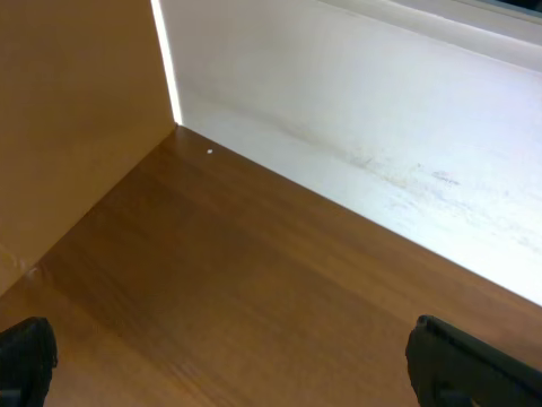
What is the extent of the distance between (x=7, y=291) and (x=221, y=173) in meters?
0.439

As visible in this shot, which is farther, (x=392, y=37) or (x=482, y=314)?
(x=482, y=314)

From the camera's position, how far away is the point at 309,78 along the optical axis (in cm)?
56.7

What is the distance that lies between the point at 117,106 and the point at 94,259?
27.7cm

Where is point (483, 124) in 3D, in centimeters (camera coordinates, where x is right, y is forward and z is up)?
(26.7, 48.5, 9.9)

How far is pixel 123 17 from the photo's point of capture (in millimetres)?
575

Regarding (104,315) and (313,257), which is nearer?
(104,315)

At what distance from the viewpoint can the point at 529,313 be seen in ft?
2.128

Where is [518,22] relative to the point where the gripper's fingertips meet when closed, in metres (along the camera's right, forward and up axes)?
(0.272, 0.317, 0.227)

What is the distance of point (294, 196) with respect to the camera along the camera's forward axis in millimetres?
739

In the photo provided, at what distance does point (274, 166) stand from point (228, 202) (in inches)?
4.90

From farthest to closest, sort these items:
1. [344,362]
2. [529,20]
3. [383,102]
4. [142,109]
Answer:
[142,109] > [344,362] > [383,102] > [529,20]

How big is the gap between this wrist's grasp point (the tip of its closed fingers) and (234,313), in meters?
0.525

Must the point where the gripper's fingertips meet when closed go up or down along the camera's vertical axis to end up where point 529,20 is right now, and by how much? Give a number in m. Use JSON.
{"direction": "up", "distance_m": 0.227}

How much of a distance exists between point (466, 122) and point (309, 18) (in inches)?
9.71

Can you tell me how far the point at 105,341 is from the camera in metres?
0.550

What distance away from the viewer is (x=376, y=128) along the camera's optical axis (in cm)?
56.9

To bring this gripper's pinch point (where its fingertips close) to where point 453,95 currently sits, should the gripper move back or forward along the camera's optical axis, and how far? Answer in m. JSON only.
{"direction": "forward", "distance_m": 0.384}

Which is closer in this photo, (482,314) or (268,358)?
(268,358)

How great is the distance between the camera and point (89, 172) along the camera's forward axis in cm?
64.7

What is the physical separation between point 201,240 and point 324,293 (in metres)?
0.236

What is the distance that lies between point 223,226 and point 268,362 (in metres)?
0.250

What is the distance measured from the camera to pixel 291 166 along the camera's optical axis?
0.732 m

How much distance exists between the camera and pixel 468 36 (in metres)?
0.423

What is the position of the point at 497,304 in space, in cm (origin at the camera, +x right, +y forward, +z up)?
(38.1, 65.2, -17.1)

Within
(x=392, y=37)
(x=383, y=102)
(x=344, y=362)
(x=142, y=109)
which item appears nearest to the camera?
(x=392, y=37)

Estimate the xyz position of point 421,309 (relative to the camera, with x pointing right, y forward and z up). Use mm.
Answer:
(250, 634, -176)
